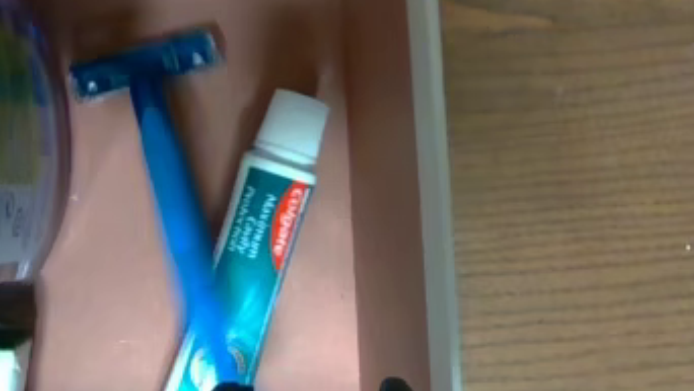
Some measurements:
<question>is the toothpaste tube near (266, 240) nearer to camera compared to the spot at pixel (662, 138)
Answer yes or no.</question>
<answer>Yes</answer>
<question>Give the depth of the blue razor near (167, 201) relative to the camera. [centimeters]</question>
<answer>Depth: 18.4 centimeters.</answer>
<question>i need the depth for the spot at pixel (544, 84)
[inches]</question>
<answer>Around 8.2 inches.</answer>
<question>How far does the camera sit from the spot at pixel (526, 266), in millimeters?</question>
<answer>207 millimeters, roughly.</answer>
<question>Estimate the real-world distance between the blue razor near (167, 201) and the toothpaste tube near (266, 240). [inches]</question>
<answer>Looks like 1.3 inches.</answer>
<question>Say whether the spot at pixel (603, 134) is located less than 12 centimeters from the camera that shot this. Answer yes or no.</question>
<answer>No</answer>
